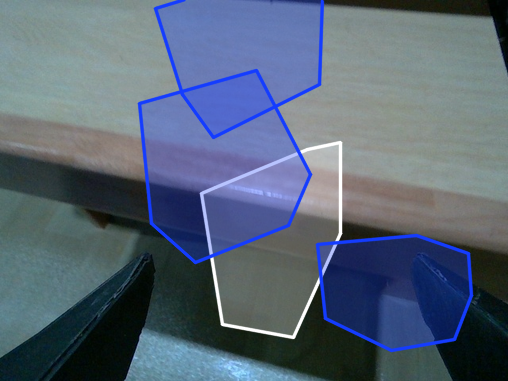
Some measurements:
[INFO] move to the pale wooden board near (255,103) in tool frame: Left by 0.8 centimetres, up by 2.4 centimetres, forward by 10.8 centimetres.
